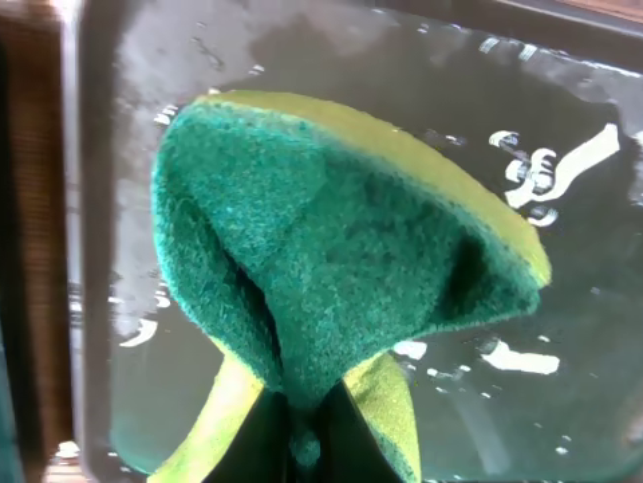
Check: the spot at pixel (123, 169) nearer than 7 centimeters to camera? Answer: No.
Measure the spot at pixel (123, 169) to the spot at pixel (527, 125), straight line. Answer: About 17.9 centimeters.
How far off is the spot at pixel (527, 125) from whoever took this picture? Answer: About 20.0 centimeters.
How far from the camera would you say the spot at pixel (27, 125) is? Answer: About 16.7 centimeters.
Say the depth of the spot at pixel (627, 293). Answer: About 25.3 centimeters.
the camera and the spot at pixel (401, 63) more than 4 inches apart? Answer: Yes.
